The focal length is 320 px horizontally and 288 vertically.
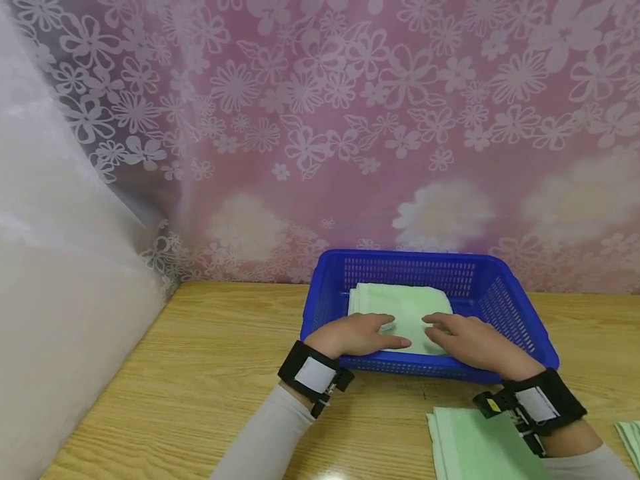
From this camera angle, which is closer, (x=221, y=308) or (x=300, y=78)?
(x=300, y=78)

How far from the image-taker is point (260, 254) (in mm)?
692

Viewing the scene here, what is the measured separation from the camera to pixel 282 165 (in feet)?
1.802

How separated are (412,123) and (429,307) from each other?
0.351 m

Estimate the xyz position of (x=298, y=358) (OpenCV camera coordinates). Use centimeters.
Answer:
(-2.7, 16.0, 39.1)

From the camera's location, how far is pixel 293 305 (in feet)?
2.208

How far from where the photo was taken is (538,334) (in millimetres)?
463

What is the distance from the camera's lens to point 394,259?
2.097ft

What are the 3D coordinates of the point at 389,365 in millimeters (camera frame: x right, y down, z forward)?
(95, 192, 443)

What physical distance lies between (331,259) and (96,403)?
0.478 meters

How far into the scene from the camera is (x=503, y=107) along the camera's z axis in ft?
1.512

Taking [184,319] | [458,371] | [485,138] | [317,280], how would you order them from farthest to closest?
[184,319] > [317,280] > [485,138] > [458,371]

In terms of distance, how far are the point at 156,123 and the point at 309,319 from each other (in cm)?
41.7

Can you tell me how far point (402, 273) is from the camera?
0.651 metres

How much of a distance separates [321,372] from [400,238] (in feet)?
1.172

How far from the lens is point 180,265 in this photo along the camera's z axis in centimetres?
71.9

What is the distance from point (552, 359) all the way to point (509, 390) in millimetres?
108

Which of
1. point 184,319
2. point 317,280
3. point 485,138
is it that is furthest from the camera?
point 184,319

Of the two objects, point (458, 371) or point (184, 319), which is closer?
point (458, 371)

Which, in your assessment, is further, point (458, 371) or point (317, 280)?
point (317, 280)

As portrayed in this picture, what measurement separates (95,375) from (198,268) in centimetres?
30.5

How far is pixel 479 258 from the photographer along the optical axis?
0.614m

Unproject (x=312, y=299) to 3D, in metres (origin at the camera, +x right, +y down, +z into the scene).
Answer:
(-0.013, 0.113, 0.552)
